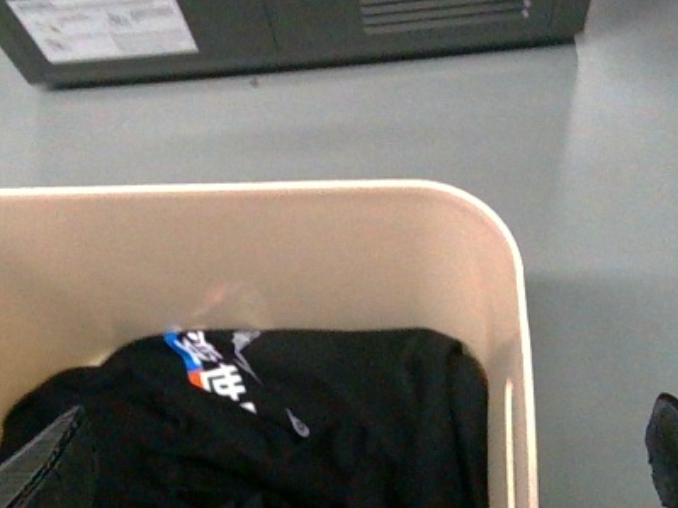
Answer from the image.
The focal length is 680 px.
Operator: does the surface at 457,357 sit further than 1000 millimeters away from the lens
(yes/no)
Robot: no
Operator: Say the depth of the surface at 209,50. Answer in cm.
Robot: approx. 66.6 centimeters
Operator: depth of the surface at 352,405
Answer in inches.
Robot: approx. 17.1 inches
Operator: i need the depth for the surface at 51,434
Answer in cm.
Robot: approx. 8.5 centimeters
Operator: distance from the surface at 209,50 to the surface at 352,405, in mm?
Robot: approx. 402 millimeters
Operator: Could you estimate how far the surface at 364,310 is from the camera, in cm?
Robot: approx. 45.8 centimeters
